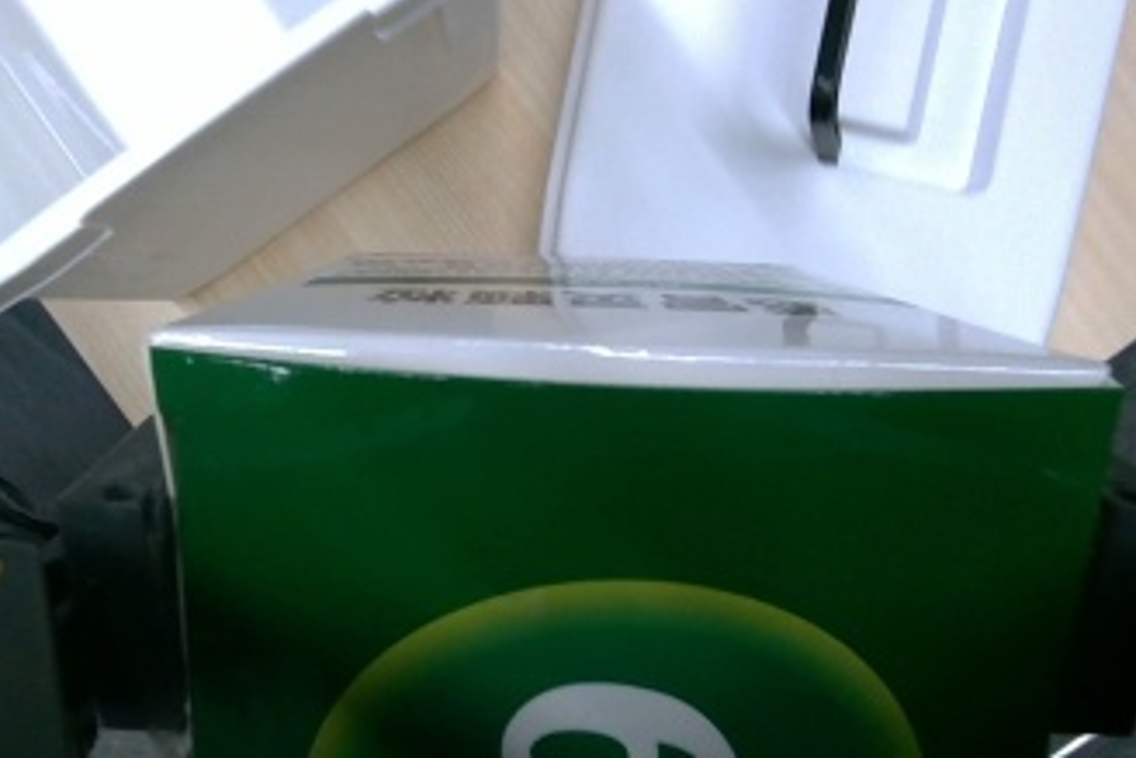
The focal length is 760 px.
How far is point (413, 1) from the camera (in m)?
0.161
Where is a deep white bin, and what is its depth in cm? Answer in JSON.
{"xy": [84, 98], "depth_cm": 27.9}
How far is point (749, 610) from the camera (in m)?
0.055
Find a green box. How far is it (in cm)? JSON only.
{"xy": [614, 507], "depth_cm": 5.4}
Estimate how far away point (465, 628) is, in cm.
5.7
